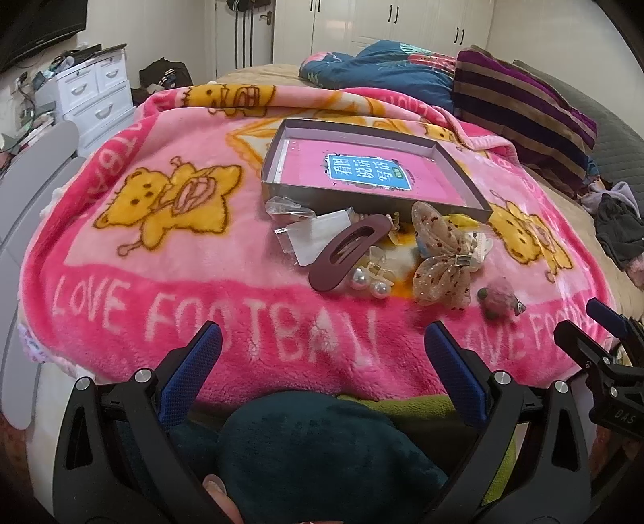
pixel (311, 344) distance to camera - 18.6cm.
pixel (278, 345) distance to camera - 18.4cm.
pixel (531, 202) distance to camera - 39.5cm.
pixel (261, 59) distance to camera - 229.8cm.
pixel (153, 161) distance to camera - 33.1cm.
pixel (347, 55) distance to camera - 90.6cm.
